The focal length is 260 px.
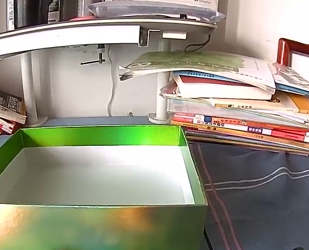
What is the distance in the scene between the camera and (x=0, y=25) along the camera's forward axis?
59.2cm

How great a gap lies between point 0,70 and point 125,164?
0.520 m

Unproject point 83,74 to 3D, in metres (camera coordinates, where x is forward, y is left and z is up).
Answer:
(0.669, 0.191, 0.143)

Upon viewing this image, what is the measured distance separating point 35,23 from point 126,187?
1.089 feet

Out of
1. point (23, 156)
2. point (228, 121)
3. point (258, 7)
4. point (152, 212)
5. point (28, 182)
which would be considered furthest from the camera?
point (258, 7)

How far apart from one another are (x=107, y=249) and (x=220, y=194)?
18.8 cm

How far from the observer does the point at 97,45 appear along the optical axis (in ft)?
2.108

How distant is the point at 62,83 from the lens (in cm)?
67.4

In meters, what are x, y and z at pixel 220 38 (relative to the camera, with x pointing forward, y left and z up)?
(0.655, -0.172, 0.243)

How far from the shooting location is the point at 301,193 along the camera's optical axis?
346mm

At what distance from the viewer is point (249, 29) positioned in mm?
645

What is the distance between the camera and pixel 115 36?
0.366 m

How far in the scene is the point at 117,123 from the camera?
0.655 m

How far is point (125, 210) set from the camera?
212 millimetres

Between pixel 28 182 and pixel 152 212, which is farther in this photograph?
pixel 28 182

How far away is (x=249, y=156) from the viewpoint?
0.432 metres

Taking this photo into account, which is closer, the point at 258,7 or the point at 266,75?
the point at 266,75

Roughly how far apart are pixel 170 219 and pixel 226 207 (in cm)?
13.4

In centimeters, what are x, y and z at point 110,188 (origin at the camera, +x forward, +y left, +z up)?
(35.9, 6.5, -9.1)

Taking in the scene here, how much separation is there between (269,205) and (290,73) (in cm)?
30.3

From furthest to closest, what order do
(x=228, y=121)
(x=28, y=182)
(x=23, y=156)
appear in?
(x=228, y=121), (x=23, y=156), (x=28, y=182)

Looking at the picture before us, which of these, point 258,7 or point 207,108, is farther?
point 258,7

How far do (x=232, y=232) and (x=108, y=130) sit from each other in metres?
0.239
